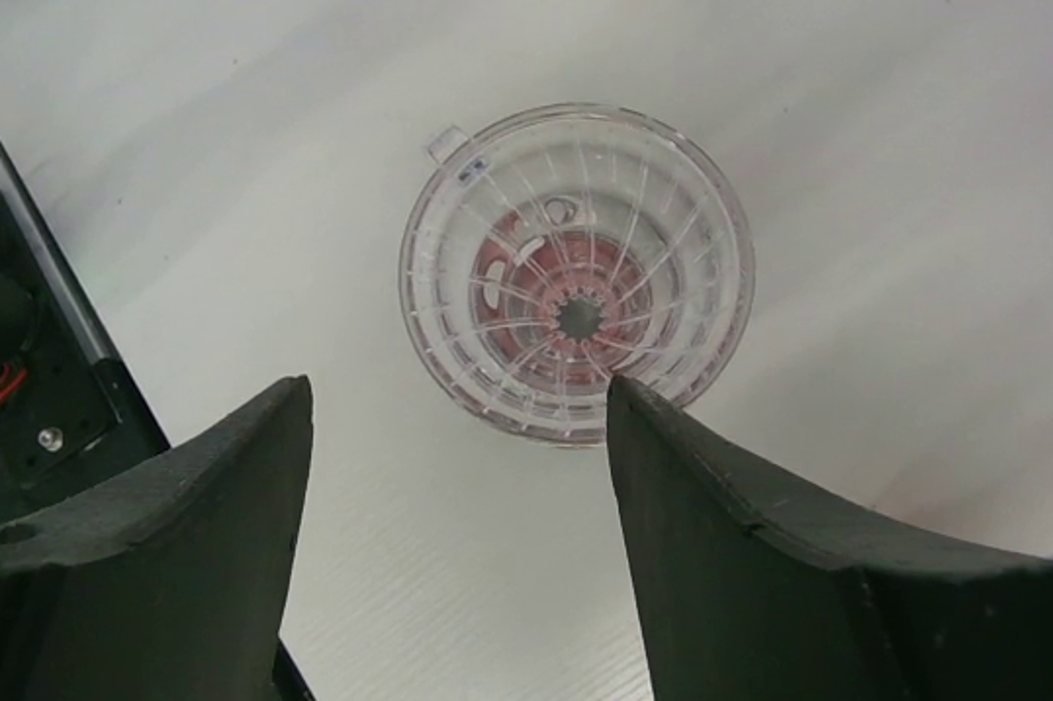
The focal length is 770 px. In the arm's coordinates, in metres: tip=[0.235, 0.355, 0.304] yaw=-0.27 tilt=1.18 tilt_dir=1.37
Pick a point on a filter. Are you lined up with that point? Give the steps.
Filter: at (578, 253)
Spot straight below the gripper: (546, 478)
Error right in the image: about 0.023 m
Error up in the image: about 0.073 m
Image right, in the arm's axes = (cos(yaw), sin(yaw)) = (cos(-0.27), sin(-0.27)) = (0.964, -0.267)
Image up, in the arm's axes = (-sin(yaw), cos(yaw)) = (0.267, 0.964)
Move = error right * image right + error up * image up = 0.023 * (0.964, -0.267) + 0.073 * (0.267, 0.964) = (0.042, 0.064) m
Target = tip + move = (0.235, 0.355) + (0.042, 0.064) = (0.277, 0.419) m
Distance to move = sqrt(0.042^2 + 0.064^2) = 0.077 m
Lined up (within 0.02 m)? 0.077 >= 0.02, so no
